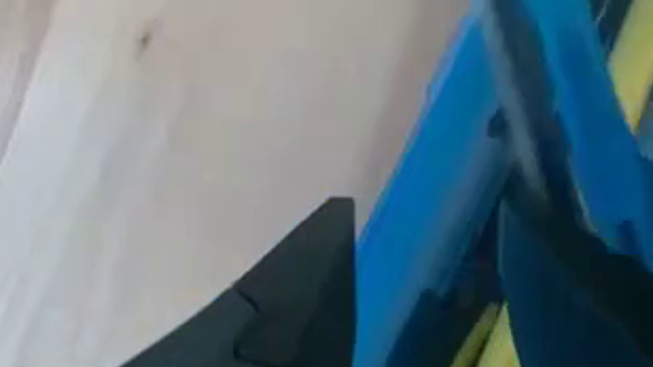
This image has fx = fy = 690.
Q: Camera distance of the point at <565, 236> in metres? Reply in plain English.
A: I'd say 0.089 meters.
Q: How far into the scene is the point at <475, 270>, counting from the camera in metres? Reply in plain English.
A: It's 0.128 meters away.
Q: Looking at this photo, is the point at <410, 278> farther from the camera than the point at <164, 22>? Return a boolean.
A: False
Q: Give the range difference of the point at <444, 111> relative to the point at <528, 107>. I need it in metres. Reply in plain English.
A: I'd say 0.030 meters.
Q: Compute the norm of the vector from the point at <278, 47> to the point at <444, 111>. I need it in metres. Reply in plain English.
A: Roughly 0.046 meters in a straight line.
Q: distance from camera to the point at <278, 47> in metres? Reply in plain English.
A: Estimated at 0.154 meters.
